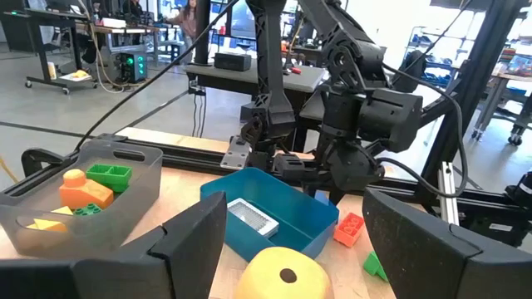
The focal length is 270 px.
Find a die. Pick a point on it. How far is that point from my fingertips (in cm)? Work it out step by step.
Where the fingertips would meet: pixel (293, 199), depth ≈ 11.0 cm
Die: pixel (278, 274), depth ≈ 25.4 cm
Ahead = object depth - fingertip depth = 25.4 - 11.0 = 14.4 cm
Right of the fingertips ≈ 0.0 cm
Down from the fingertips ≈ 9.7 cm
Straight-line distance = √(ahead² + right² + down²) = √(14.4² + 0.0² + 9.7²) = 17.4 cm
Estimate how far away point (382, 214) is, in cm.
9.0
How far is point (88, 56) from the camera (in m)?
3.889
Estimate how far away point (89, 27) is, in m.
3.648
